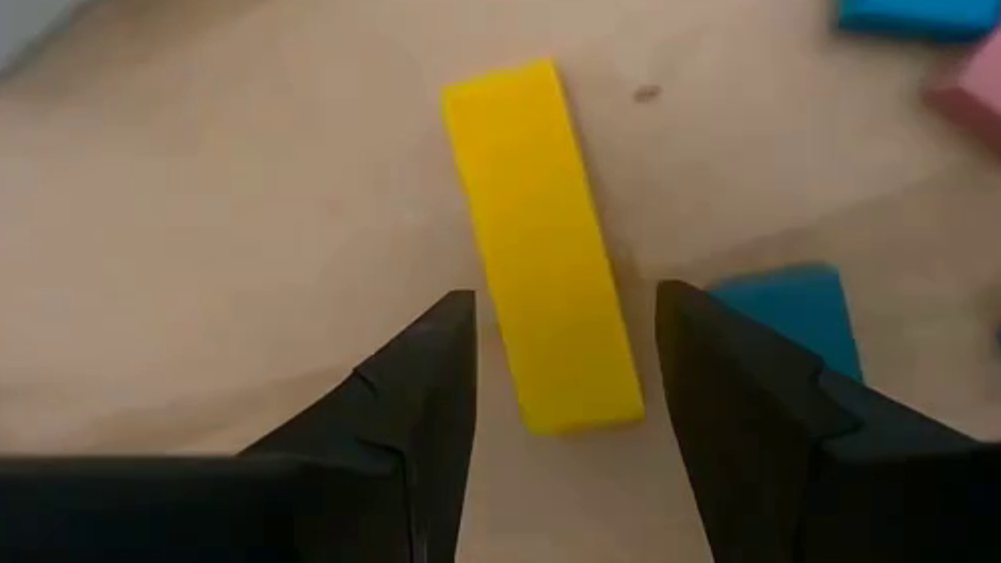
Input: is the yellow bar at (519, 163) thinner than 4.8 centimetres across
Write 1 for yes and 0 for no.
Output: 1
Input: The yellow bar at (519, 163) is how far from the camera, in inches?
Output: About 5.3 inches
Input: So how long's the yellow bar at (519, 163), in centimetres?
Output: About 7.5 centimetres
